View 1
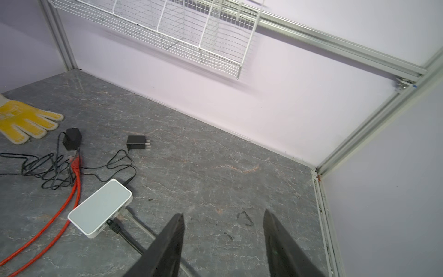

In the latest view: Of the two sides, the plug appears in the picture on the left.
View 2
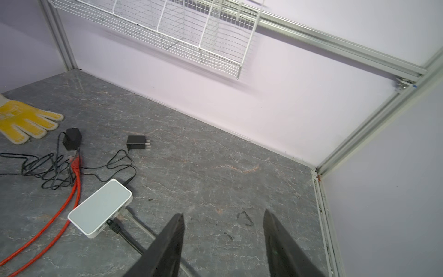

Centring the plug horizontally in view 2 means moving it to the right.
